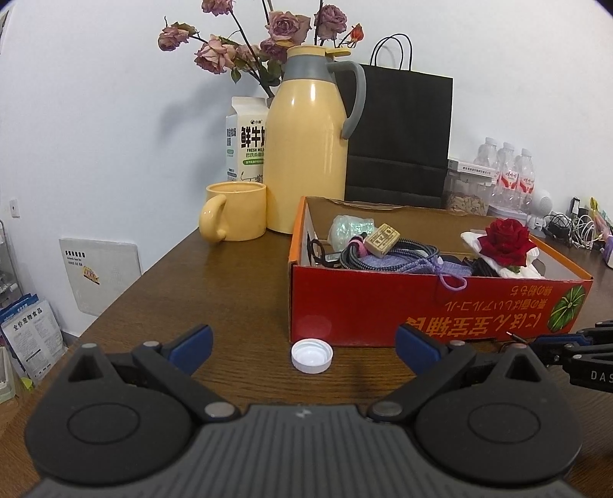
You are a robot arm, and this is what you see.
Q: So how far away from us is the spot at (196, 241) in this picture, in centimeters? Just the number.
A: 41.8
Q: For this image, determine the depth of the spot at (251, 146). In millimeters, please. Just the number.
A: 491
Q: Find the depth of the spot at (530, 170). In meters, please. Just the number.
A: 0.565
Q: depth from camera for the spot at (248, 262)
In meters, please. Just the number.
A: 0.361
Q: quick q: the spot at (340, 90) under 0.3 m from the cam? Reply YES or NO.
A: NO.
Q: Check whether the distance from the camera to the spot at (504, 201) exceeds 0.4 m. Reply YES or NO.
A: YES.
